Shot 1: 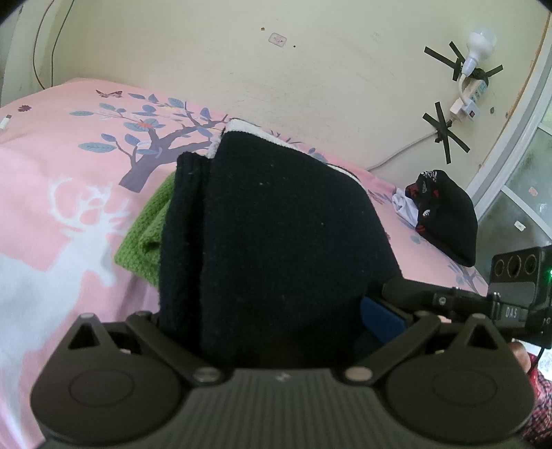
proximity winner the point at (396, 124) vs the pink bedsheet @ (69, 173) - the pink bedsheet @ (69, 173)
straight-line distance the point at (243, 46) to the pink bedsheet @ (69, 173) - 43.6 cm
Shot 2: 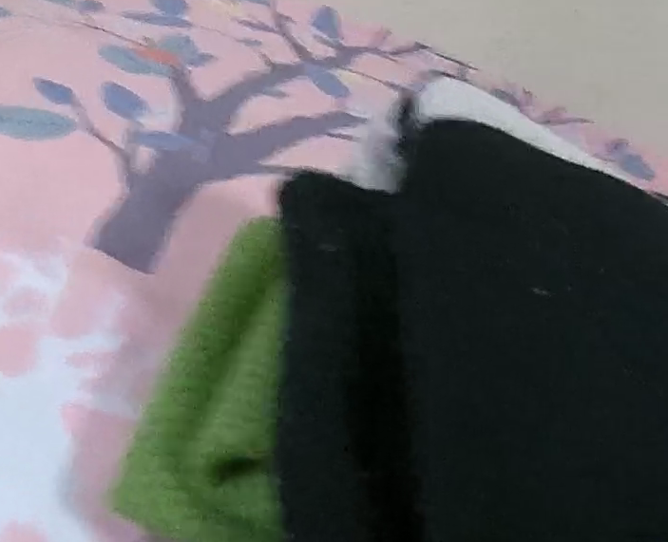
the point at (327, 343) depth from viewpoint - 10.6 cm
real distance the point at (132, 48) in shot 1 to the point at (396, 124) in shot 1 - 65.6 cm
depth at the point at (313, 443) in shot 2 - 9.6 cm
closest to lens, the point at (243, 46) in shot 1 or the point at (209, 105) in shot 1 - the point at (243, 46) in shot 1
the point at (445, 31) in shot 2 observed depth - 54.2 cm
